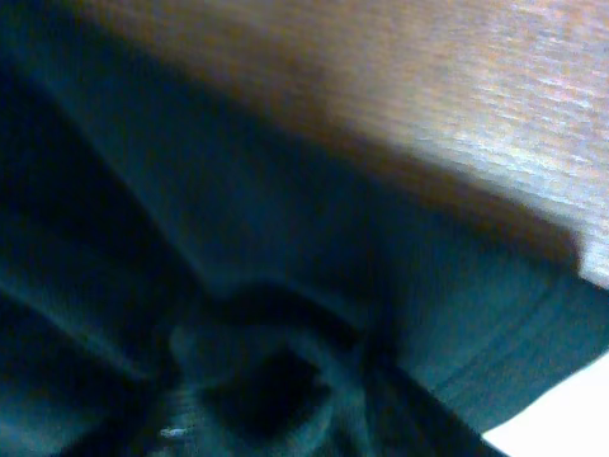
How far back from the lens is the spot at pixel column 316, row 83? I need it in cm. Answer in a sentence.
The camera is separated from the spot at pixel column 316, row 83 by 8.7 cm.
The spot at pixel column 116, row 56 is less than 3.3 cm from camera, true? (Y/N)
N.
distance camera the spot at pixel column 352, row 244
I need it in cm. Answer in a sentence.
The spot at pixel column 352, row 244 has a depth from the camera of 9.1 cm.
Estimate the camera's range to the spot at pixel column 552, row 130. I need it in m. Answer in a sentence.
In camera coordinates, the spot at pixel column 552, row 130 has a depth of 0.088 m.
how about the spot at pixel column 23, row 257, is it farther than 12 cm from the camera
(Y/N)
N.
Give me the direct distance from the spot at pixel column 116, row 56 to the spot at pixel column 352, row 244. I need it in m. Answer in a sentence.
The vector from the spot at pixel column 116, row 56 to the spot at pixel column 352, row 244 has a length of 0.062 m.
